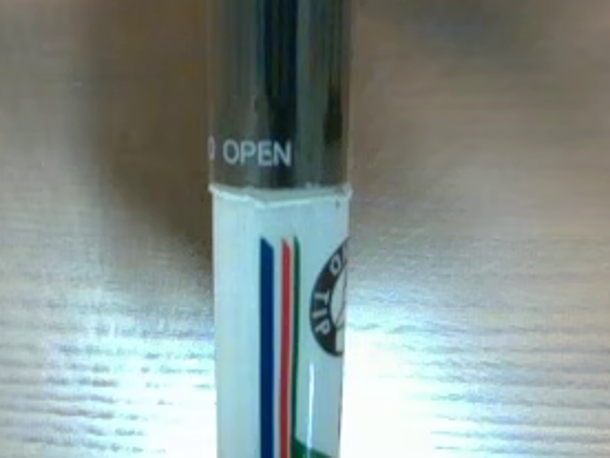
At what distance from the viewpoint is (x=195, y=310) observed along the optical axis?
0.425 ft

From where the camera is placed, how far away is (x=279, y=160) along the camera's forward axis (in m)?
0.075

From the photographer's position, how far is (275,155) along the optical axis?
0.245 feet

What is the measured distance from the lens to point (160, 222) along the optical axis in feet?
0.411

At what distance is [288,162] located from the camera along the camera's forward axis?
0.075 meters

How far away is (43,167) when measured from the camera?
0.122 m

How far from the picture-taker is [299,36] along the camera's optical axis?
0.075 meters

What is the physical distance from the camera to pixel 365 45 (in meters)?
0.120

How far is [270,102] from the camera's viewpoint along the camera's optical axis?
0.245 feet

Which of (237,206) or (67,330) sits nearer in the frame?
(237,206)

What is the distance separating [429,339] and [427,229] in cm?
2.1

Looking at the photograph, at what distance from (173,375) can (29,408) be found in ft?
0.095

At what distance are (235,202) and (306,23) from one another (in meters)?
0.020

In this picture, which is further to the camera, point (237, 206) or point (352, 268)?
point (352, 268)

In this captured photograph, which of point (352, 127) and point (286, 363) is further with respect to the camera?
point (352, 127)

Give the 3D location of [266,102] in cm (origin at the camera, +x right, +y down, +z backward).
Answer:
(-0.4, -1.3, -7.5)

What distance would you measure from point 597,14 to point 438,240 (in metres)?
0.044

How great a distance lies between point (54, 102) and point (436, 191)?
0.218ft

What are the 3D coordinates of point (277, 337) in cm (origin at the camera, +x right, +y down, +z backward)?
(-0.3, 1.1, -7.5)

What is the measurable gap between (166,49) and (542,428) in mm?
98

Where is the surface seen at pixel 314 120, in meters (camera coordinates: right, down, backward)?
(0.001, -0.011, -0.075)
